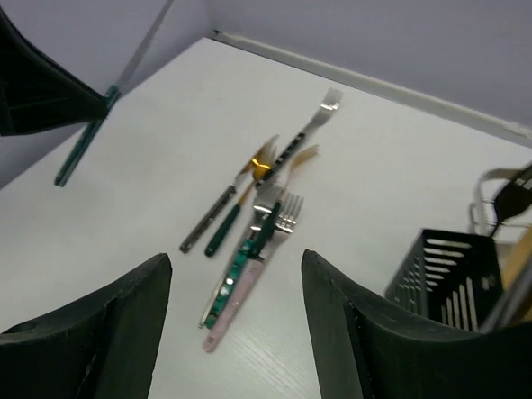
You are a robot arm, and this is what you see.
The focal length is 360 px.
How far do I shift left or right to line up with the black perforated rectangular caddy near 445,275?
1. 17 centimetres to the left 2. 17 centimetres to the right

2

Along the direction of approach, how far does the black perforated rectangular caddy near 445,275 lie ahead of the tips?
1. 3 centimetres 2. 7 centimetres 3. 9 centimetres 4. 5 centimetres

2

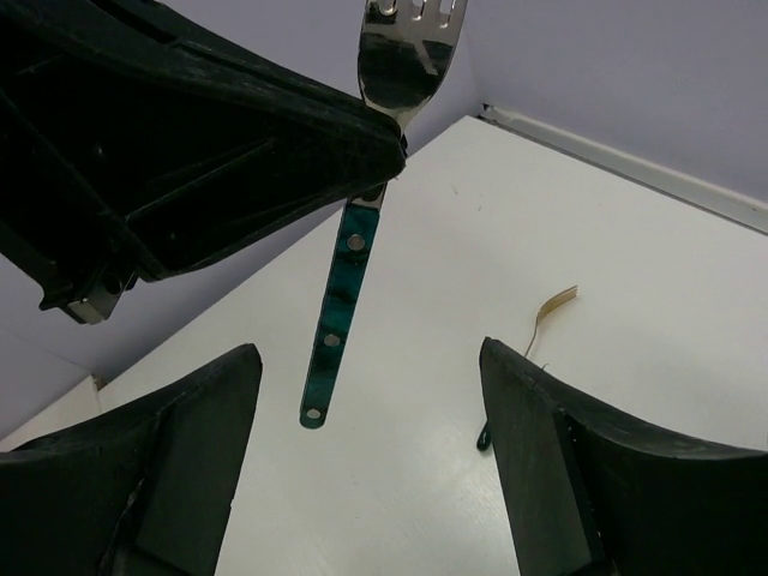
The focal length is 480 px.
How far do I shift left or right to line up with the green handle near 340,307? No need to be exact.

1 centimetre to the left

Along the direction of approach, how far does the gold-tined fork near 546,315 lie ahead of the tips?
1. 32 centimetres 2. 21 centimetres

2

